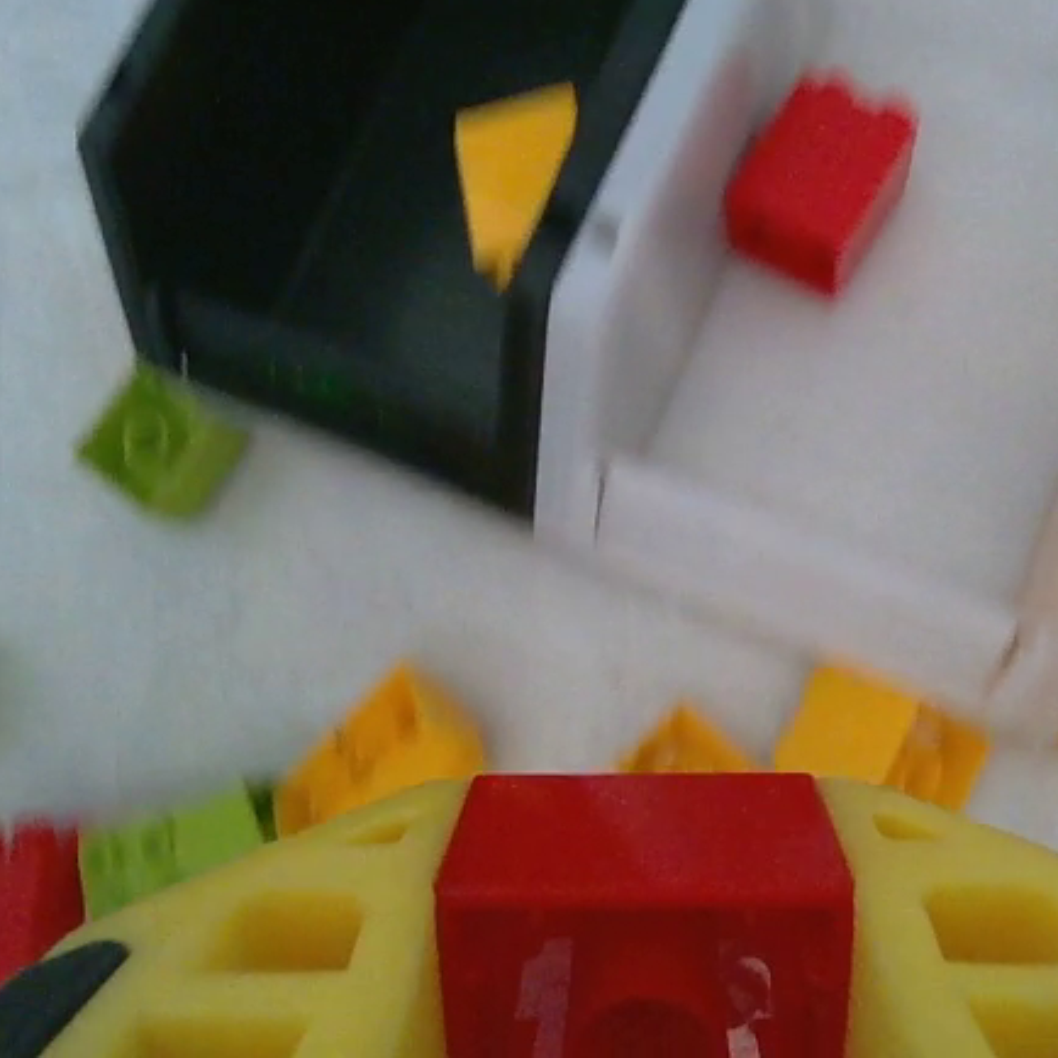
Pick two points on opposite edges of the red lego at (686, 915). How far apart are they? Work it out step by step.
Actual size ≈ 2.8 cm
Edge pixels: (435, 915), (852, 915)
Size in pixels = 852 - 435 = 417 px
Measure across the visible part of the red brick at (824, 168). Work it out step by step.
Actual size ≈ 4.7 cm
Edge pixels: (771, 269), (864, 95)
Size in pixels = √((864 - 771)² + (269 - 95)²) = 197 px
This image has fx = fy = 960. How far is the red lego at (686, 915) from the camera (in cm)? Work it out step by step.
Depth = focal length · actual size / size in pixels = 960 · 2.8 / 417 = 6.4 cm
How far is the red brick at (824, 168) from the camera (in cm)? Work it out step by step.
Depth = focal length · actual size / size in pixels = 960 · 4.7 / 197 = 22.9 cm
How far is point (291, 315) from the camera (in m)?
0.281
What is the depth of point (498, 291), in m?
0.271
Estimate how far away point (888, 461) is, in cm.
24.2
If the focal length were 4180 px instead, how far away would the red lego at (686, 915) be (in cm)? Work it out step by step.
Depth = focal length · actual size / size in pixels = 4180 · 2.8 / 417 = 28.1 cm
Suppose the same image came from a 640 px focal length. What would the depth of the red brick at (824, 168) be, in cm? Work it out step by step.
Depth = focal length · actual size / size in pixels = 640 · 4.7 / 197 = 15.3 cm
